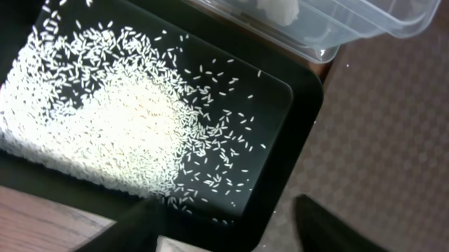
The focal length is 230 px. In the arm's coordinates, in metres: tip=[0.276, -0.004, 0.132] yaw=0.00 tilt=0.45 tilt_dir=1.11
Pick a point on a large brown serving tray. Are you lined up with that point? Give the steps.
Large brown serving tray: at (393, 126)
Going straight down, the gripper lands at: (196, 151)
Gap right in the image ≈ 0.235 m
Gap up in the image ≈ 0.026 m
Image right, in the arm's axes = (cos(yaw), sin(yaw)) = (cos(0.00), sin(0.00)) = (1.000, 0.000)
Image up, in the arm's axes = (-sin(yaw), cos(yaw)) = (0.000, 1.000)
Move = gap right × image right + gap up × image up = 0.235 × (1.000, 0.000) + 0.026 × (0.000, 1.000) = (0.235, 0.026) m
Target = tip + move = (0.276, -0.004) + (0.235, 0.026) = (0.511, 0.022) m
Length of the move = √(0.235² + 0.026²) = 0.236 m
Lined up (within 0.02 m)? 0.236 ≥ 0.02, so no
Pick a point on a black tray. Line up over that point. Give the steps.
Black tray: at (302, 91)
Going straight down, the gripper lands at: (196, 151)
Gap right in the image ≈ 0.105 m
Gap up in the image ≈ 0.062 m
Image right, in the arm's axes = (cos(yaw), sin(yaw)) = (cos(0.00), sin(0.00)) = (1.000, 0.000)
Image up, in the arm's axes = (-sin(yaw), cos(yaw)) = (0.000, 1.000)
Move = gap right × image right + gap up × image up = 0.105 × (1.000, 0.000) + 0.062 × (0.000, 1.000) = (0.105, 0.062) m
Target = tip + move = (0.276, -0.004) + (0.105, 0.062) = (0.381, 0.058) m
Length of the move = √(0.105² + 0.062²) = 0.122 m
Lined up before the move (within 0.02 m)? 0.122 ≥ 0.02, so no
